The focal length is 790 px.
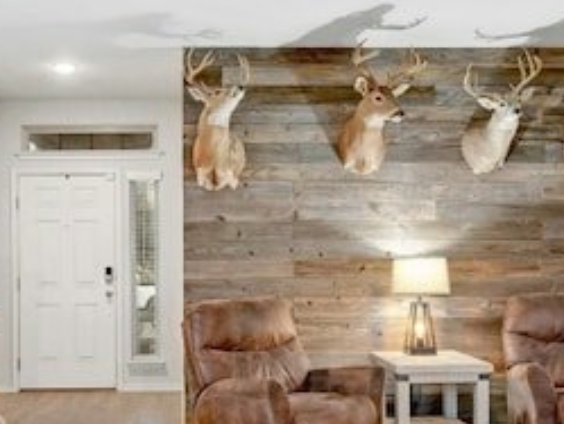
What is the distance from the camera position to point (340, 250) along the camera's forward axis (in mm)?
5433

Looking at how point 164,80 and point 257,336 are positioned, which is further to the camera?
point 164,80

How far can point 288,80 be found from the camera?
5.45m

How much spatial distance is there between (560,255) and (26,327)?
455cm

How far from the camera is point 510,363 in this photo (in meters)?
5.08

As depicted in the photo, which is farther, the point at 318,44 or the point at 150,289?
the point at 150,289

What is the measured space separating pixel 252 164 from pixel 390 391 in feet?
5.84

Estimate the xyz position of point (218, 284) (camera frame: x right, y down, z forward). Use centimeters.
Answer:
(-44, 50, 535)

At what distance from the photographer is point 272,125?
542cm

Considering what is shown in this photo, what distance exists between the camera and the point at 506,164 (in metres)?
5.60

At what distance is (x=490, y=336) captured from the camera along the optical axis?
5.54 meters

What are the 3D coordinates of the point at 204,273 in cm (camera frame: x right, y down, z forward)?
(-53, 42, 535)

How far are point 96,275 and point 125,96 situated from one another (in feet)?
5.40

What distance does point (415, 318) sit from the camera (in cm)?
523

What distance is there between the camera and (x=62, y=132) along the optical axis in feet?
23.8

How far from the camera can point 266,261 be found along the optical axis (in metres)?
5.38

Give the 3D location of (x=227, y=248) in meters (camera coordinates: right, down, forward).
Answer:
(-0.38, 0.25, 5.36)

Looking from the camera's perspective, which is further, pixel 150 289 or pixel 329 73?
pixel 150 289

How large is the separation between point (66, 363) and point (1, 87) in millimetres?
2520

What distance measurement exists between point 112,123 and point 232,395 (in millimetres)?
3720

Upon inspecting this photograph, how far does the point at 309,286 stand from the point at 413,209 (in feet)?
2.91
